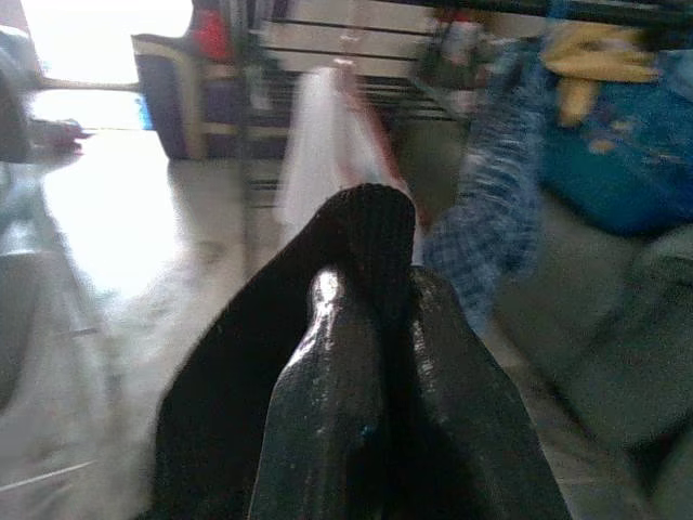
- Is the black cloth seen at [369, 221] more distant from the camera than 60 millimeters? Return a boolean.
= true
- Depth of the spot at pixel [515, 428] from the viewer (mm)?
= 58
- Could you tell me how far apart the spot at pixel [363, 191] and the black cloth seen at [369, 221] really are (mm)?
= 7
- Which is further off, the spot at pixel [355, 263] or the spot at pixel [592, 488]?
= spot at pixel [592, 488]
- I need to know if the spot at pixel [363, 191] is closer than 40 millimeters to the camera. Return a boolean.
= false
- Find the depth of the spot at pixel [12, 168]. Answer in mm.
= 608
